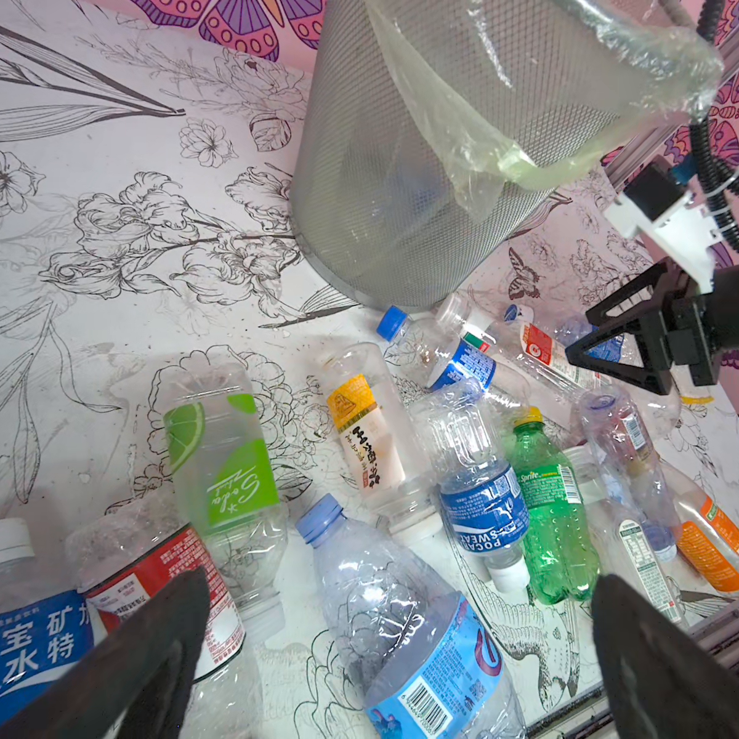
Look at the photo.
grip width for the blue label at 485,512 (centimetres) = 6
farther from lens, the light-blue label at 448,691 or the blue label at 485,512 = blue label
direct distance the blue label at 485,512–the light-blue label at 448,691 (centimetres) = 11
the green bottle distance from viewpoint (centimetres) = 34
